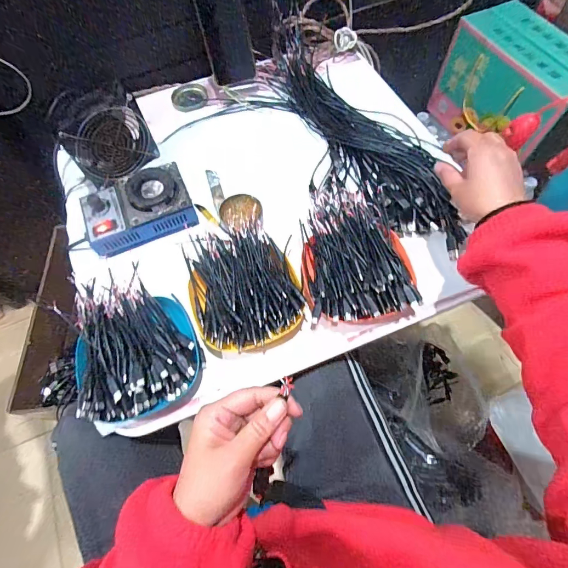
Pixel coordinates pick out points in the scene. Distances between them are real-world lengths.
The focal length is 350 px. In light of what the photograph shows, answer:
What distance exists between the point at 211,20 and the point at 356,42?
274 millimetres

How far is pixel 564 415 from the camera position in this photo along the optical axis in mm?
289

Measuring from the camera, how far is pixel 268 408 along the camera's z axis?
0.937 ft

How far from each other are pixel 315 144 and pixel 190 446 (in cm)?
48.5

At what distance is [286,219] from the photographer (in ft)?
1.708

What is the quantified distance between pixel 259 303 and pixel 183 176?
27.3 centimetres

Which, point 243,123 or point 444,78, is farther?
point 444,78

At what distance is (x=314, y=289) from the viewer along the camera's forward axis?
43.9 cm

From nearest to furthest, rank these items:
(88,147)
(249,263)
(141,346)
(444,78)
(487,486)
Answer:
(141,346) → (249,263) → (88,147) → (487,486) → (444,78)

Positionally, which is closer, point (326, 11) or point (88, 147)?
point (88, 147)

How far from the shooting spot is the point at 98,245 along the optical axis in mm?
478

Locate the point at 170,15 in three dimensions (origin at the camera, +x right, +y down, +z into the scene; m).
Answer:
(-0.179, -0.424, 0.553)

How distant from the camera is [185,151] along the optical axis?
1.966 feet

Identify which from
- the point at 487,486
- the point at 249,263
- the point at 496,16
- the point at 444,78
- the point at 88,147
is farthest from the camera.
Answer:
the point at 444,78

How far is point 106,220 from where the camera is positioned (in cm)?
48.9

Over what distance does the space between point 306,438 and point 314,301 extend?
17.8 centimetres

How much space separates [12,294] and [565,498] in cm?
127.0

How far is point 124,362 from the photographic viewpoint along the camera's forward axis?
0.394 m

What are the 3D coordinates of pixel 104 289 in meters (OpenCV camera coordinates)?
(-0.222, 0.006, 0.433)

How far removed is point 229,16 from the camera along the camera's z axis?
59.4 cm

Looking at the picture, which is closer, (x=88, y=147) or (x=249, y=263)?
(x=249, y=263)

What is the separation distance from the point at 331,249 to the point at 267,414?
231 millimetres

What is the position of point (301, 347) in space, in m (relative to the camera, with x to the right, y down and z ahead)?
(0.022, 0.081, 0.442)
